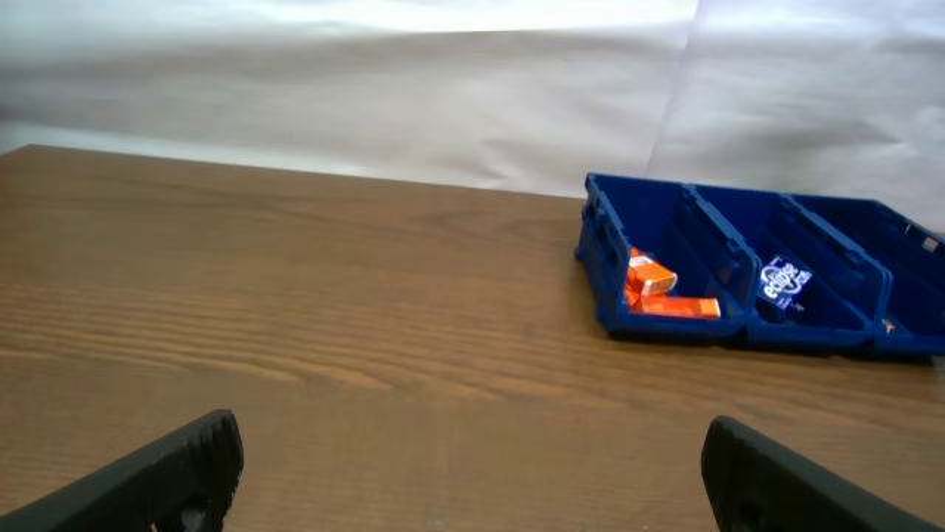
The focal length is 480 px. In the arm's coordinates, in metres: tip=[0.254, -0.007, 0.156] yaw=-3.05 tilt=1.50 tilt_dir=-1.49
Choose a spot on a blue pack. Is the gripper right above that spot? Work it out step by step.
Blue pack: pixel (786, 280)
Spot straight below the gripper: below the picture
Gap right in the picture: about 0.258 m
Gap up in the picture: about 0.278 m
Picture right, in the arm's axes = (cos(yaw), sin(yaw)) = (cos(-3.05), sin(-3.05)) = (-0.996, -0.091)
Picture up, in the arm's axes = (-sin(yaw), cos(yaw)) = (0.091, -0.996)
Move = gap right * picture right + gap up * picture up = 0.258 * (-0.996, -0.091) + 0.278 * (0.091, -0.996) = (-0.232, -0.300) m
Goal = tip + move = (0.254, -0.007) + (-0.232, -0.300) = (0.022, -0.307) m
Distance to move = sqrt((-0.232)^2 + (-0.300)^2) = 0.379 m
Lined up (within 0.02 m)? 0.379 >= 0.02, so no
